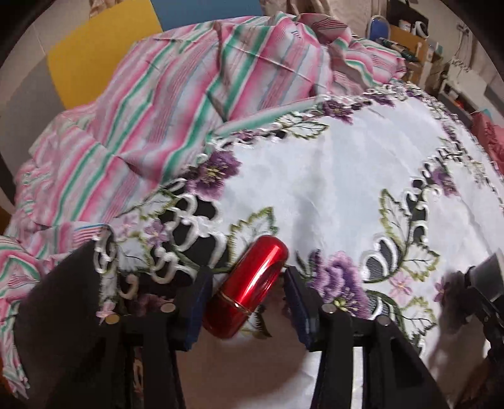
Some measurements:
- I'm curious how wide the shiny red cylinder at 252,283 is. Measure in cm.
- about 2.7 cm
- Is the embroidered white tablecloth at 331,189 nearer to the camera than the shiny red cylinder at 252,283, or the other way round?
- the shiny red cylinder
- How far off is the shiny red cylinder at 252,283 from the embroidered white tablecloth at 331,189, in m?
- about 0.108 m
